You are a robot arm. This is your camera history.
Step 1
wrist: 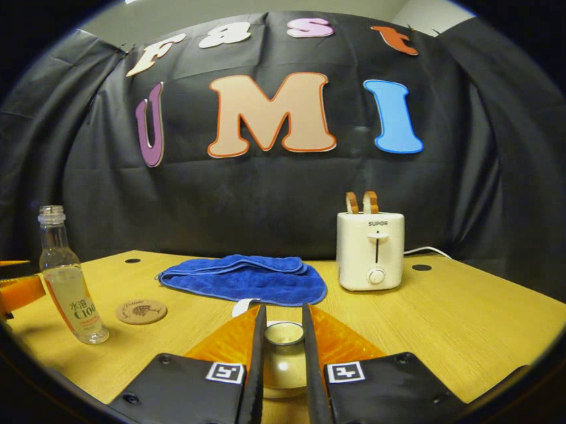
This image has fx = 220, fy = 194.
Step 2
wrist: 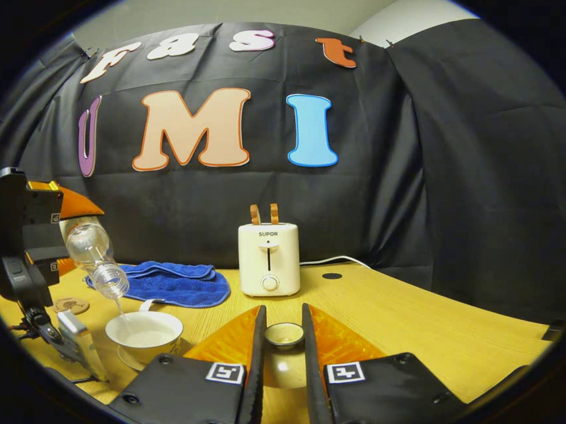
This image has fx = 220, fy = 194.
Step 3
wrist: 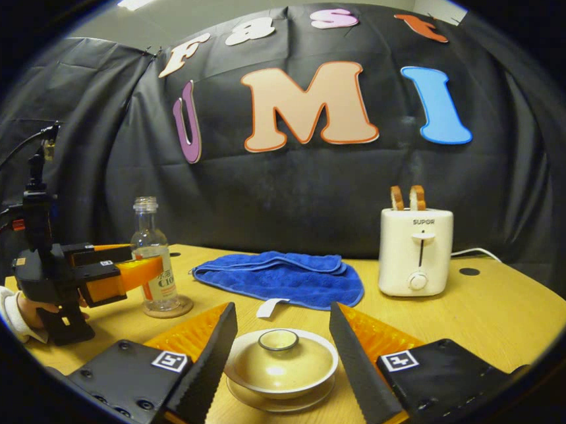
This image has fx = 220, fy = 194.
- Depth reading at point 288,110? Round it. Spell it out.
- Fifty-four centimetres
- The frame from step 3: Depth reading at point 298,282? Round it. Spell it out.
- Forty-one centimetres
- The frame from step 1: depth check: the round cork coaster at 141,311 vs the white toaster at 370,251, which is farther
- The white toaster
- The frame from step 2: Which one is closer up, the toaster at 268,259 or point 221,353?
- Point 221,353
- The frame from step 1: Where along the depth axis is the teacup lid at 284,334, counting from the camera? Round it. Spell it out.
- Eleven centimetres
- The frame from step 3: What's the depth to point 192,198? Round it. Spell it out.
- Sixty-eight centimetres
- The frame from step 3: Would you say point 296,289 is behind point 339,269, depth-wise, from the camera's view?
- No
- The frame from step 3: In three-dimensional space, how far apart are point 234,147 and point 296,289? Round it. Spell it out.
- Forty-eight centimetres
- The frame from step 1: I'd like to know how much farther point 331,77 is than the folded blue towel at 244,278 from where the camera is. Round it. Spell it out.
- Eleven centimetres
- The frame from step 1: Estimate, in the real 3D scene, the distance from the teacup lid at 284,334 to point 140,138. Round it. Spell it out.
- Seventy-five centimetres
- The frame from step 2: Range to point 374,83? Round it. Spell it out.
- Sixty-nine centimetres
